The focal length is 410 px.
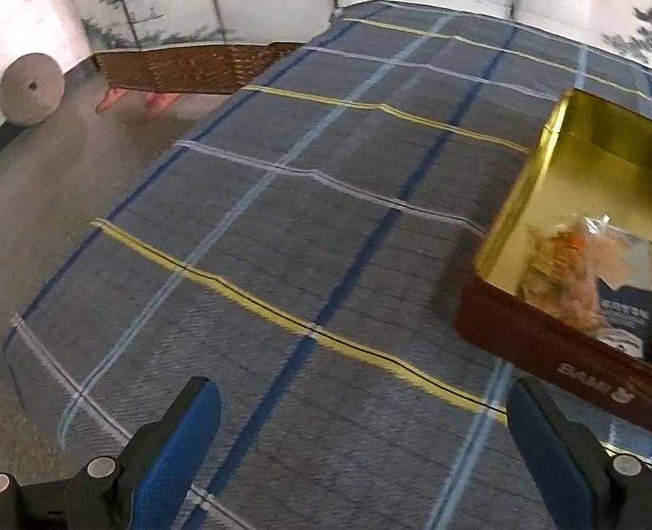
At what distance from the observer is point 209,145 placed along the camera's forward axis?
35.2cm

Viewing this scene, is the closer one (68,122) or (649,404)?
(649,404)

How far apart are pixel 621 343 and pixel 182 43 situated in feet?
5.645

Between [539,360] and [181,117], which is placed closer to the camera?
[539,360]

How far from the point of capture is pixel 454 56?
422mm

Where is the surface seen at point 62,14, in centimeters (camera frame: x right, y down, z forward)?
(-179.9, -164.4, 192.4)

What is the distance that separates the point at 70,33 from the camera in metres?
2.058

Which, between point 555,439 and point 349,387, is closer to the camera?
point 555,439

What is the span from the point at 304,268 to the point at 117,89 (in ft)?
7.126

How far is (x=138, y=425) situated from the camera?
20.0 centimetres

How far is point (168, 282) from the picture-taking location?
26.0 centimetres

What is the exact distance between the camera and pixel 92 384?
21.8 cm

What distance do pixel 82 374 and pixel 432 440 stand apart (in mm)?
213

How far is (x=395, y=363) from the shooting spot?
207mm

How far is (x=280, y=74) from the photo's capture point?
42.8 cm

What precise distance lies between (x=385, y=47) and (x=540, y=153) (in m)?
0.289

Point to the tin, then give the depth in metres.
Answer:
(558,351), 0.167 metres

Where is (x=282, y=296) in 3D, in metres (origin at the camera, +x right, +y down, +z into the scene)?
(-0.026, 0.019, 0.242)
